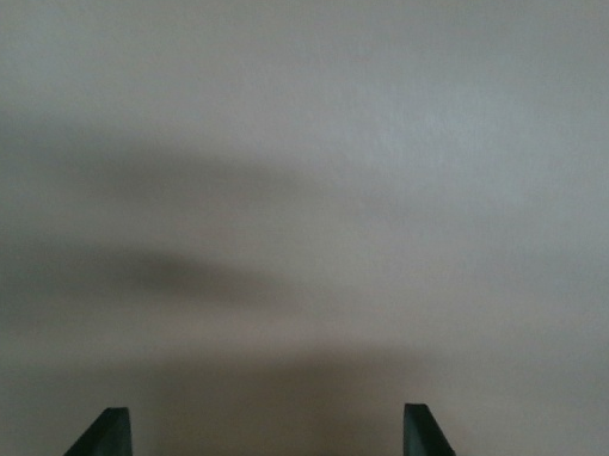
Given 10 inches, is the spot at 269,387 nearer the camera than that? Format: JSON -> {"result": false}
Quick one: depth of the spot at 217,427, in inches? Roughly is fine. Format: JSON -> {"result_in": 14}
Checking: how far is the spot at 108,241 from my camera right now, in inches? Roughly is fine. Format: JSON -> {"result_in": 13}
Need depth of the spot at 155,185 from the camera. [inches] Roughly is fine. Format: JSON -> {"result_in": 13}
